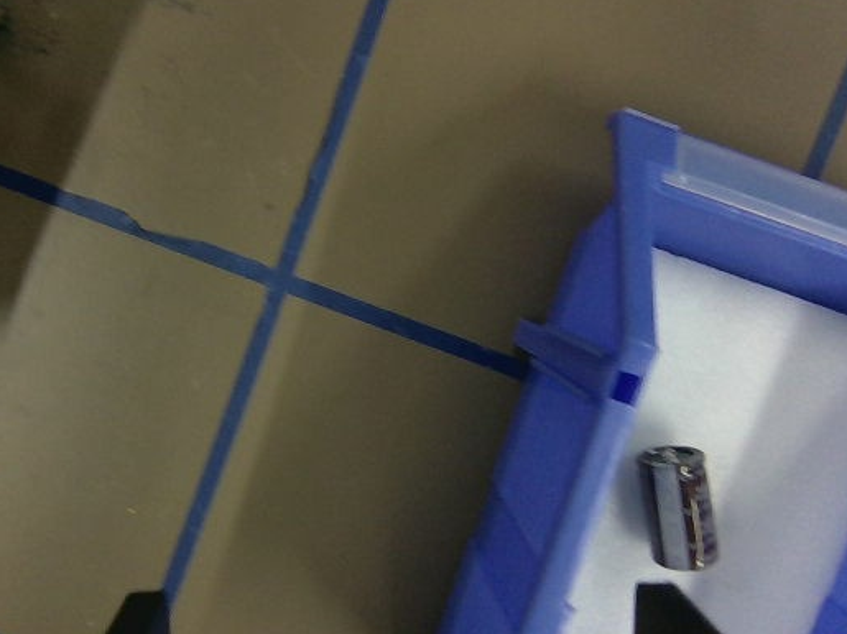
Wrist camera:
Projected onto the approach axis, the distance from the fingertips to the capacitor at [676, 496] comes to 20.7 cm.
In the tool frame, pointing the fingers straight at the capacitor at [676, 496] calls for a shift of 15.2 cm right and 4.7 cm down.
